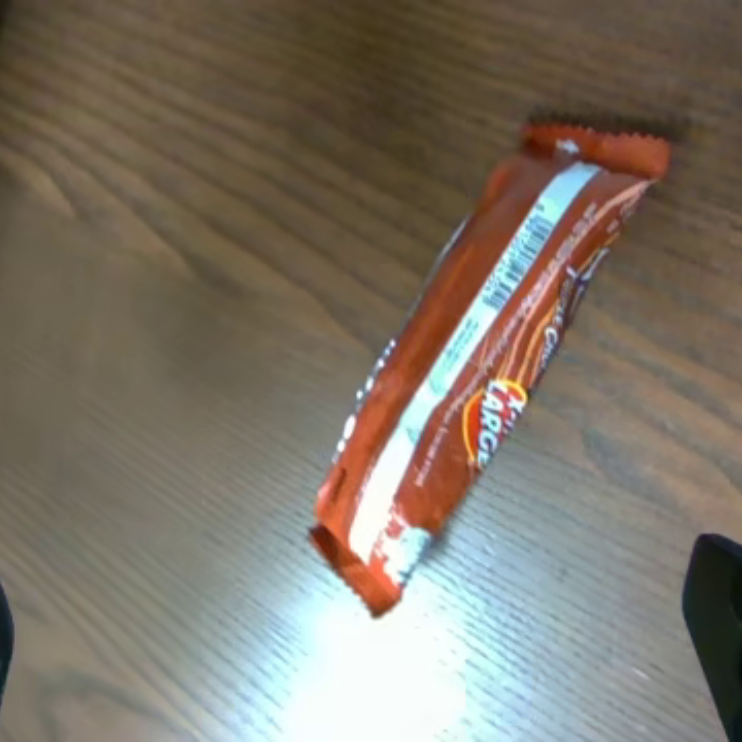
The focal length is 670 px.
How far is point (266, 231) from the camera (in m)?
0.27
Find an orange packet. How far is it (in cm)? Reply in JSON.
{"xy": [460, 369], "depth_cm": 21.7}
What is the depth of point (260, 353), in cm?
27.5
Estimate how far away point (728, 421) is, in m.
0.21
